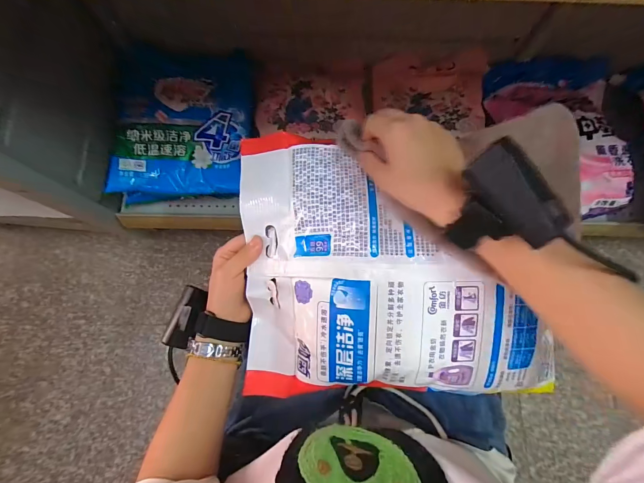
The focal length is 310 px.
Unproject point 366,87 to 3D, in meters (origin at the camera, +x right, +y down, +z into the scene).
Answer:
(0.102, -0.353, 0.701)

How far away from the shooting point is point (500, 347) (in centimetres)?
29.4

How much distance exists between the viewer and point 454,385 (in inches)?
11.92

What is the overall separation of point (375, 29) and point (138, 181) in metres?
0.597

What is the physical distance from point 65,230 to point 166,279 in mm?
255

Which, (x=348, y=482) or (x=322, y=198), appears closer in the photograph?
(x=348, y=482)

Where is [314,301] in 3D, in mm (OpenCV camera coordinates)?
(-7, 59, 304)

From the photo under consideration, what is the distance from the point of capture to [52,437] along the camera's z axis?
644 millimetres

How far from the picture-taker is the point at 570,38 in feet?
2.244

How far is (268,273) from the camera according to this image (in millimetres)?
326

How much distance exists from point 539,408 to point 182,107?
1044mm

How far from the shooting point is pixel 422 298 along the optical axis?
11.16 inches

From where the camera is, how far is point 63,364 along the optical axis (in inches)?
27.24

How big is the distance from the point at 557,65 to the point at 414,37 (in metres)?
0.336

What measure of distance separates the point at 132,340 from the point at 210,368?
541 millimetres

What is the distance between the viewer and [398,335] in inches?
11.33

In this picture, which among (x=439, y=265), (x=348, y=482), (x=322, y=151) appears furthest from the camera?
(x=322, y=151)

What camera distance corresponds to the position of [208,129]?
1.976ft

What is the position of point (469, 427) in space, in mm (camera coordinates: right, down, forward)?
(169, 214, 352)

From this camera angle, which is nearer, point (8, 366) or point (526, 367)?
point (526, 367)

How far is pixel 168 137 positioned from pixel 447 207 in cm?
56.1

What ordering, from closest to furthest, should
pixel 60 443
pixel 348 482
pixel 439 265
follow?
1. pixel 348 482
2. pixel 439 265
3. pixel 60 443

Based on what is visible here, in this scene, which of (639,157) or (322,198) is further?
(639,157)
